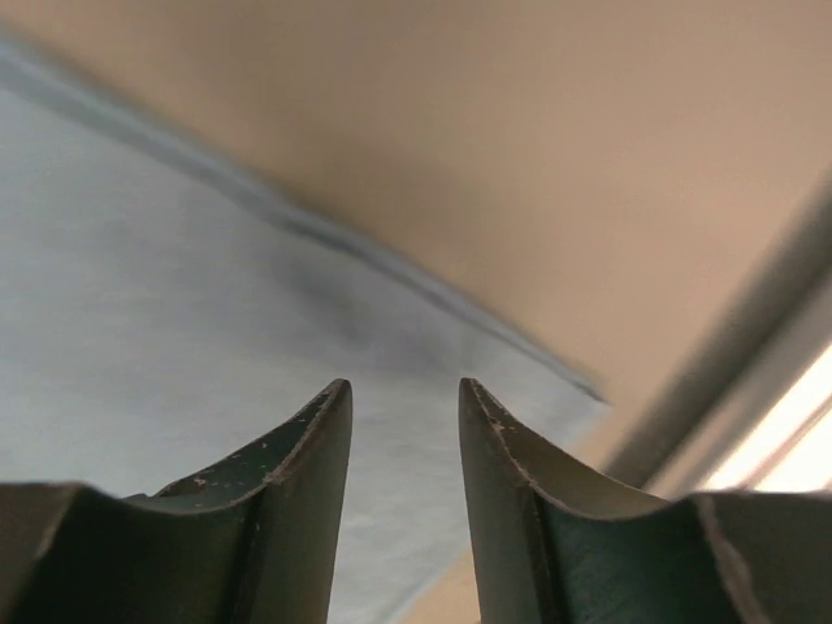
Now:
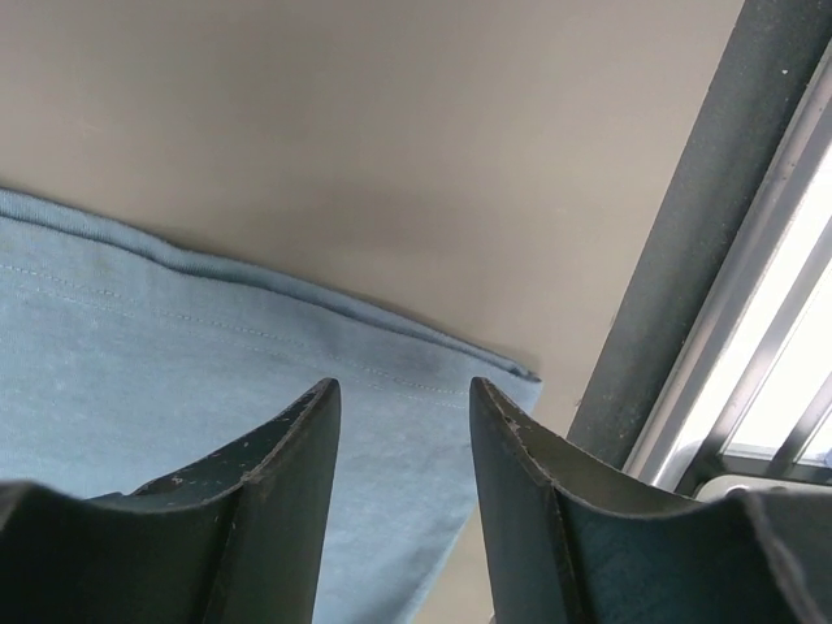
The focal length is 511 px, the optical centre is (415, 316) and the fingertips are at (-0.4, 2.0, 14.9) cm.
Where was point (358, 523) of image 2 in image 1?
[381, 511]
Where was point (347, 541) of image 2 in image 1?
[367, 527]
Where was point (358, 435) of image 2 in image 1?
[410, 424]
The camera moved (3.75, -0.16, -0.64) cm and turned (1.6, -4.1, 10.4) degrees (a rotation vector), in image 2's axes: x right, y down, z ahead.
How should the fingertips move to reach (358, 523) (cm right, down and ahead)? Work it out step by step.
Same point in image 1: (381, 511)
Lens distortion: small
With the camera's turn undone = (381, 511) rotated by (-1.6, 4.1, -10.4) degrees = (455, 527)
Shift in x = 455 - 358 = 97 px
Pixels from centre = 455 - 415 = 40 px
Depth = (focal length * move right - pixels from centre * move ahead) / shift = (511 * 3.75 - 40 * (-0.64)) / 97 = (1916.25 - (-25.6)) / 97 = 1941.85 / 97 = 20.0 cm
Right of the camera = (x - centre x) * depth / focal length = (358 - 415) * 20.0 / 511 = -2.2 cm
Down from the camera = (y - centre y) * depth / focal length = (523 - 316) * 20.0 / 511 = 8.1 cm
Offset = (right, down, depth) - fingertips = (-2.2, 8.1, 20.0) - (-0.4, 2.0, 14.9) = (-1.8, 6.1, 5.1) cm
Between the fingers? no
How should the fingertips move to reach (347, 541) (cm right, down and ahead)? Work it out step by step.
Same point in image 1: (367, 527)
Lens distortion: small
With the camera's turn undone = (367, 527) rotated by (-1.6, 4.1, -10.4) degrees = (444, 545)
Shift in x = 444 - 347 = 97 px
Pixels from centre = 444 - 415 = 29 px
Depth = (focal length * move right - pixels from centre * move ahead) / shift = (511 * 3.75 - 29 * (-0.64)) / 97 = (1916.25 - (-18.56)) / 97 = 1934.81 / 97 = 19.9 cm
Right of the camera = (x - centre x) * depth / focal length = (347 - 415) * 19.9 / 511 = -2.6 cm
Down from the camera = (y - centre y) * depth / focal length = (541 - 316) * 19.9 / 511 = 8.8 cm
Offset = (right, down, depth) - fingertips = (-2.6, 8.8, 19.9) - (-0.4, 2.0, 14.9) = (-2.2, 6.8, 5.0) cm
Between the fingers? no
